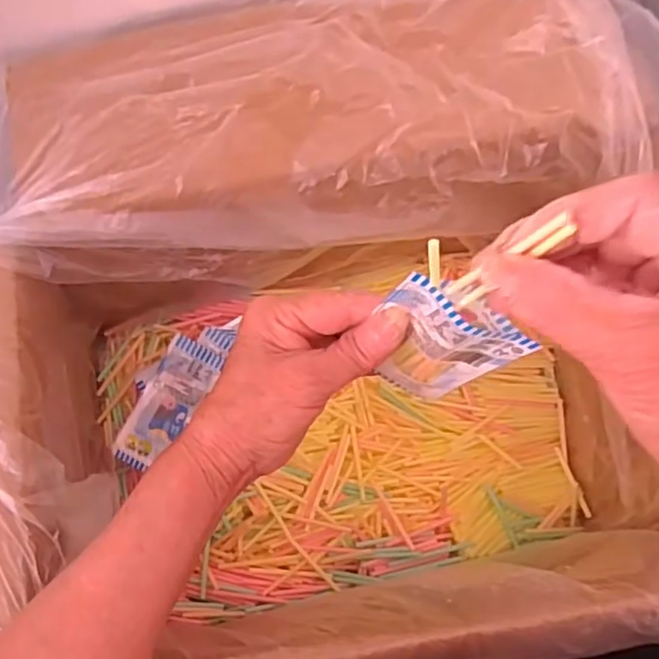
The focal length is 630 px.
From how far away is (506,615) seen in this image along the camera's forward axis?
0.332m

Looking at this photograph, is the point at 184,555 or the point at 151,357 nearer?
the point at 184,555

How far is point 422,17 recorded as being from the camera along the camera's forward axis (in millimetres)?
416

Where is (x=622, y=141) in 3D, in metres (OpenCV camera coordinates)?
(0.154, -0.098, 0.407)

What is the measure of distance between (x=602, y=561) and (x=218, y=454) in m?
0.245

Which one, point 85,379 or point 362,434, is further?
point 362,434

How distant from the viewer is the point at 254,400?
301 mm

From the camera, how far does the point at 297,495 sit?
19.17 inches

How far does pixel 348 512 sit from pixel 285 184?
25.3 centimetres

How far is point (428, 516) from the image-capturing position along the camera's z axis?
0.499 meters

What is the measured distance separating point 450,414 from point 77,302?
314mm

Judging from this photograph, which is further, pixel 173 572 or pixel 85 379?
pixel 85 379

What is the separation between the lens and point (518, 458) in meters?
0.537

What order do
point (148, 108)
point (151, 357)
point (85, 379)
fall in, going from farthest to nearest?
point (151, 357), point (85, 379), point (148, 108)

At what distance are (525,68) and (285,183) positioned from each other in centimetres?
14.6

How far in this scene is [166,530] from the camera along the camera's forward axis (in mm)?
283

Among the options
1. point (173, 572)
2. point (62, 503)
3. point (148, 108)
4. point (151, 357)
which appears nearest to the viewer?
point (173, 572)

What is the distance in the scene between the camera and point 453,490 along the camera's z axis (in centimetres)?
51.4

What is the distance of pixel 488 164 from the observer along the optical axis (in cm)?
38.8

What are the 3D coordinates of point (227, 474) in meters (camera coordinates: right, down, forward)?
(-0.051, 0.072, 0.304)

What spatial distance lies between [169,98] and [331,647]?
0.991 ft

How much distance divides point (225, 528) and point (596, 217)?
33.8 centimetres

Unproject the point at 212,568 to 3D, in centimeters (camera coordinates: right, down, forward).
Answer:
(-9.0, 18.5, 45.9)
